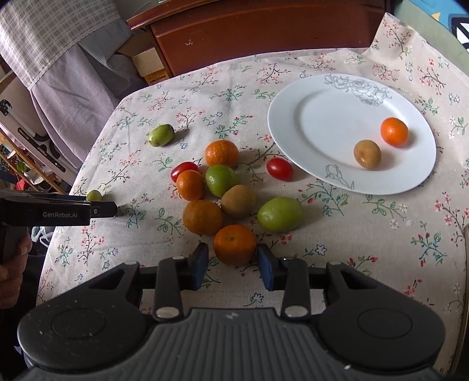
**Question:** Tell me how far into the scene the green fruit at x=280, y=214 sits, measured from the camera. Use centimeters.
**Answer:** 15.8 cm or so.

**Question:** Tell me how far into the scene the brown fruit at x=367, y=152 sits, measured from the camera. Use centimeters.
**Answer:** 16.3 cm or so.

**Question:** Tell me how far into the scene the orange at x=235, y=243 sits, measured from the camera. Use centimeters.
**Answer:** 15.1 cm or so.

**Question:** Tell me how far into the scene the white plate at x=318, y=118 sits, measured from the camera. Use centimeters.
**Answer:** 22.7 cm or so.

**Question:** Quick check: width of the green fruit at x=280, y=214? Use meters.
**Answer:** Probably around 0.035 m.

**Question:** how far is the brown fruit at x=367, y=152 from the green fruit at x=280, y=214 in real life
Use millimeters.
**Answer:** 98 mm or so.

